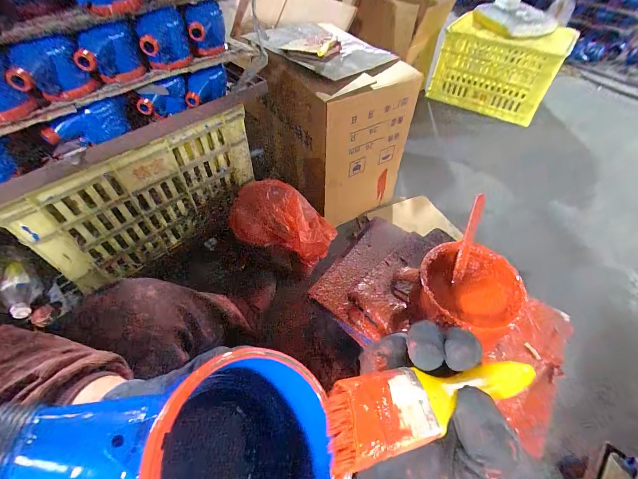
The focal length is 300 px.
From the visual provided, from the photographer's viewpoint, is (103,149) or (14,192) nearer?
(14,192)

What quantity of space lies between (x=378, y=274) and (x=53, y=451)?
1.538 ft

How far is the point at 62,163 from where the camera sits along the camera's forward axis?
51.0 cm

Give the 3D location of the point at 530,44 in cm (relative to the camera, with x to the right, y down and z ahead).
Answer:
(111.5, -102.6, 158.9)

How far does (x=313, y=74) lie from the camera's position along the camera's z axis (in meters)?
0.84

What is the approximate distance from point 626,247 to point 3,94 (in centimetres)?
197.5

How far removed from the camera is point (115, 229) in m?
0.65

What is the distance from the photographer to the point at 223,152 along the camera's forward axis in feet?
2.50

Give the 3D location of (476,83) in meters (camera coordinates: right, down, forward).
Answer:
(1.016, -1.006, 1.945)

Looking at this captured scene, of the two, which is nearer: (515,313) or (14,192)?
(515,313)

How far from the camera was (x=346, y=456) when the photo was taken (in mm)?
127

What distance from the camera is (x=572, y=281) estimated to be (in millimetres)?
1045

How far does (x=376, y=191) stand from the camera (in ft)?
3.64

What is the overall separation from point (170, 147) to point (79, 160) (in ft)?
0.53

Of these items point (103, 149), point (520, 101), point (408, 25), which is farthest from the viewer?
point (408, 25)

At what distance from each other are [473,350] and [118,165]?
25.73 inches

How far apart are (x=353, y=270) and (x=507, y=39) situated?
1.77 metres

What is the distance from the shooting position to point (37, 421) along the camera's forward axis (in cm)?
11.6

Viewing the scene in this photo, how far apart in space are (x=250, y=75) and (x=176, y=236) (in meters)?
0.47

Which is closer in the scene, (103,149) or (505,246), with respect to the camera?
(103,149)

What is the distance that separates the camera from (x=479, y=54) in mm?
2068

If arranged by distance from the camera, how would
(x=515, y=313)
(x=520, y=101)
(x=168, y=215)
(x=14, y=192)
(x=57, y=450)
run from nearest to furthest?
(x=57, y=450) → (x=515, y=313) → (x=14, y=192) → (x=168, y=215) → (x=520, y=101)

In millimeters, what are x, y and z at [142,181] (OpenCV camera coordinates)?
(-370, -121, 632)
